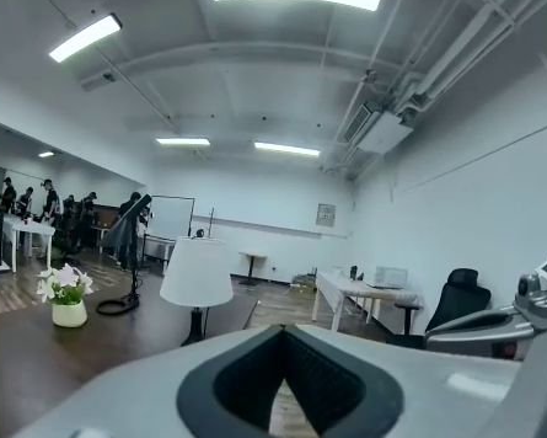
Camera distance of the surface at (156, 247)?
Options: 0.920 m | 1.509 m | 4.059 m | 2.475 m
4.059 m

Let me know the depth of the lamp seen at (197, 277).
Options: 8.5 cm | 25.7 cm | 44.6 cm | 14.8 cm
44.6 cm

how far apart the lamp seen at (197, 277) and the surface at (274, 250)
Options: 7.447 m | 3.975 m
3.975 m

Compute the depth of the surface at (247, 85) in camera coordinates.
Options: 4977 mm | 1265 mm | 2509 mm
2509 mm

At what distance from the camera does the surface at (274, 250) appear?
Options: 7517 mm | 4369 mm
4369 mm

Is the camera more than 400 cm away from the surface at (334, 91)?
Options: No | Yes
No

